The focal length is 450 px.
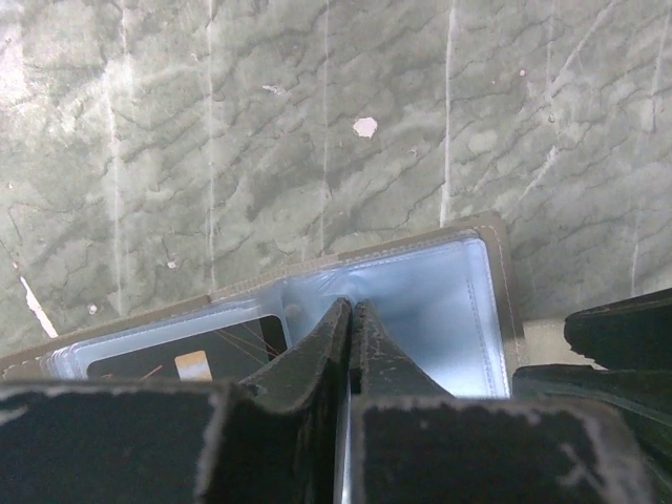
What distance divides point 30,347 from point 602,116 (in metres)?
0.205

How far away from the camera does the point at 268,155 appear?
0.145 m

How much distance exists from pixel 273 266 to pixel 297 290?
1.1 cm

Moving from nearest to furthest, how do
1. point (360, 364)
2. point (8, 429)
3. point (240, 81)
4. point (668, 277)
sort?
1. point (8, 429)
2. point (360, 364)
3. point (240, 81)
4. point (668, 277)

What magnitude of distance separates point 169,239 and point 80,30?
64 millimetres

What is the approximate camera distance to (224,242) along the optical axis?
14.9 centimetres

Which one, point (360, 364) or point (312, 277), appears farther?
point (312, 277)

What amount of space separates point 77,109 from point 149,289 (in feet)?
0.188

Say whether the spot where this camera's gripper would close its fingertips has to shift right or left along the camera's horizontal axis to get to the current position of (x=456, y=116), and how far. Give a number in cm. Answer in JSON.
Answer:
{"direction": "right", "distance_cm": 3.3}

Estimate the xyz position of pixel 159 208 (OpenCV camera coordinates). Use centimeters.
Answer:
(-5.5, -1.4, 14.6)

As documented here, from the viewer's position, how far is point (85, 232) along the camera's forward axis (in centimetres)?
14.6

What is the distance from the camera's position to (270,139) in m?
0.144

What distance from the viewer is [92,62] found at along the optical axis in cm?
13.6

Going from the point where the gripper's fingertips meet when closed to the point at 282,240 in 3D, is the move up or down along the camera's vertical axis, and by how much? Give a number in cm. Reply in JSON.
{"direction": "up", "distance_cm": 2.2}

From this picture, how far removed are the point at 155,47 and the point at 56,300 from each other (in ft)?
0.276

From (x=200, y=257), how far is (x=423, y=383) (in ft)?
0.307

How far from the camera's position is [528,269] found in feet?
0.521

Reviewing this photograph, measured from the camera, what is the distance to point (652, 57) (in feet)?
0.480

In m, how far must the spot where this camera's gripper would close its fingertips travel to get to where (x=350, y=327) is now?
0.028

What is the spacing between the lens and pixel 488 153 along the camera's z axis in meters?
0.149

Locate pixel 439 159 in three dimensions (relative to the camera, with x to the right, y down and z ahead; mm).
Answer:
(35, -31, 149)

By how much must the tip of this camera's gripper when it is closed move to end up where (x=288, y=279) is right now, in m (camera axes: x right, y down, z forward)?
(-0.022, -0.009, 0.003)

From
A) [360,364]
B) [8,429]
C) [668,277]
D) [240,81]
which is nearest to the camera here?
[8,429]

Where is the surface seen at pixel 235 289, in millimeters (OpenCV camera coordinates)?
(-33, 12, 152)

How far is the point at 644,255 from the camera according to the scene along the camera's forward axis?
0.527 feet

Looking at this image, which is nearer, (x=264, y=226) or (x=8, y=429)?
(x=8, y=429)

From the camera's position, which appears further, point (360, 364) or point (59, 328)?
point (59, 328)
